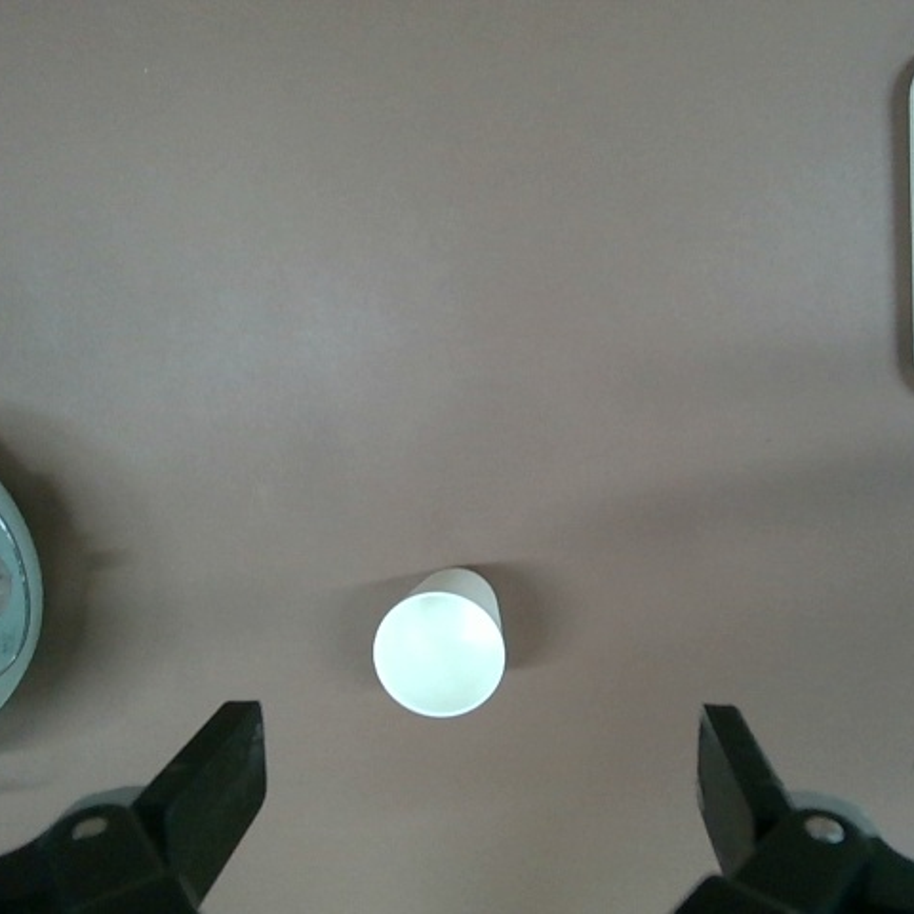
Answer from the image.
**Which way is the cup, left or right of the gripper jaws? Tell me briefly.**
That's left.

**how far do I still have to push forward to be even with the cup
Tell me briefly.**
It's 10.2 in.

